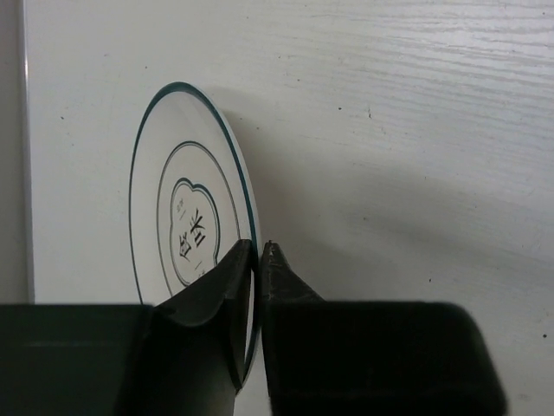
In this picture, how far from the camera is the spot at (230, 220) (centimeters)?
Looks like 17.0 cm.
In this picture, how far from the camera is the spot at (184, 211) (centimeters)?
Looks like 18.3 cm.
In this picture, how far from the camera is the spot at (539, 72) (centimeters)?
Looks like 14.5 cm.
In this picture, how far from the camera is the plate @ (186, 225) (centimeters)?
Looks like 18.5 cm.
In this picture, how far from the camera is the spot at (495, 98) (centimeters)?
Looks like 15.3 cm.
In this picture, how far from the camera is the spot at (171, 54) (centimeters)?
Looks like 21.8 cm.
